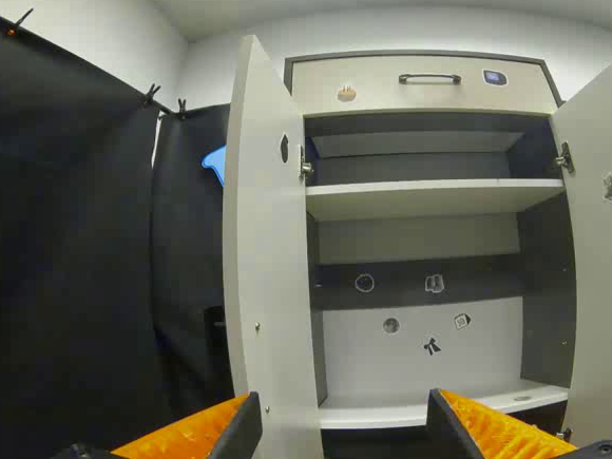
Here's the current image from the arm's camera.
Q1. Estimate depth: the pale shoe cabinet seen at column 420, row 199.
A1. 55.2 cm

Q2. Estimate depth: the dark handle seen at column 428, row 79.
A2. 50.8 cm

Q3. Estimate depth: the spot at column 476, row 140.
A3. 62.7 cm

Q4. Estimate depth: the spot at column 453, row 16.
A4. 143.0 cm

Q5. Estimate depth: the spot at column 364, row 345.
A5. 70.5 cm

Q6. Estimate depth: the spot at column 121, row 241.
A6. 87.0 cm

